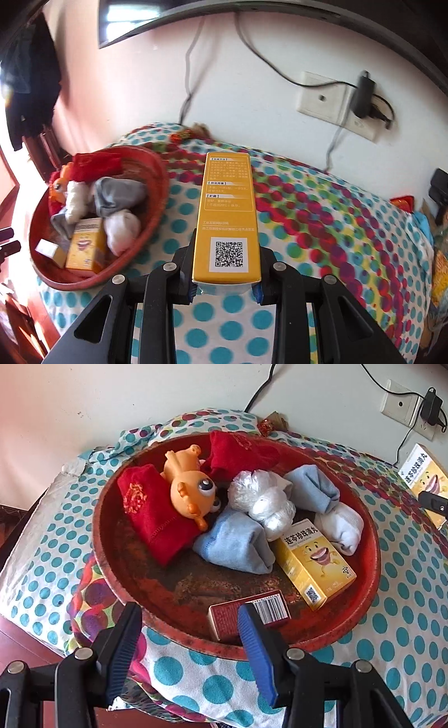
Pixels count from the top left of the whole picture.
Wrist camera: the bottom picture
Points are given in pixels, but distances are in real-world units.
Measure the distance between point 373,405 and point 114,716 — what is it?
1.077 metres

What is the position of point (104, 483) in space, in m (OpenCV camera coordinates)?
(-0.290, -0.153, 0.520)

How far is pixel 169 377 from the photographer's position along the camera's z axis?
41.8 centimetres

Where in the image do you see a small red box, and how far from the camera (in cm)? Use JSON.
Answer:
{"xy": [228, 618], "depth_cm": 17.5}

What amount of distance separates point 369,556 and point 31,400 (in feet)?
2.905

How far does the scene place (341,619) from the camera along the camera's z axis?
193mm

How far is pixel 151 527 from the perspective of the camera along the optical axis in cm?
21.5

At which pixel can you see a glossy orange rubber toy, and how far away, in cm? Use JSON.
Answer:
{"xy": [193, 491], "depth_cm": 20.9}

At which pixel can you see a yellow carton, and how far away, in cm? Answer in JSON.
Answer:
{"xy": [315, 562], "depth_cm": 21.8}

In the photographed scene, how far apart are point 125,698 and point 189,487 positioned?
0.364 metres

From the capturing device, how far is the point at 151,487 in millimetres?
216

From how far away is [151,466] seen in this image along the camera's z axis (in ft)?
0.736

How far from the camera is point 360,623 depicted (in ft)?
0.712

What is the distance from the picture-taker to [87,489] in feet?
1.652

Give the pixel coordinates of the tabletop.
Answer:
[408, 625]

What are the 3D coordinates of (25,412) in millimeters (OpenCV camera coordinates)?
(-610, -434, 476)

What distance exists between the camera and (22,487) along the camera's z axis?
758mm

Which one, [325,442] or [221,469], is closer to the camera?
[221,469]

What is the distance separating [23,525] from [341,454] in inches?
29.01

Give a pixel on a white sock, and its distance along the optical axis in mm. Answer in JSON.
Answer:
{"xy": [341, 527], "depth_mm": 244}

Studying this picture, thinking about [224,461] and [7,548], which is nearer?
[224,461]

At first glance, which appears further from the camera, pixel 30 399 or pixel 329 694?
pixel 30 399

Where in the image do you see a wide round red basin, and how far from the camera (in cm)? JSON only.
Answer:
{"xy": [370, 546], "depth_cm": 24.1}
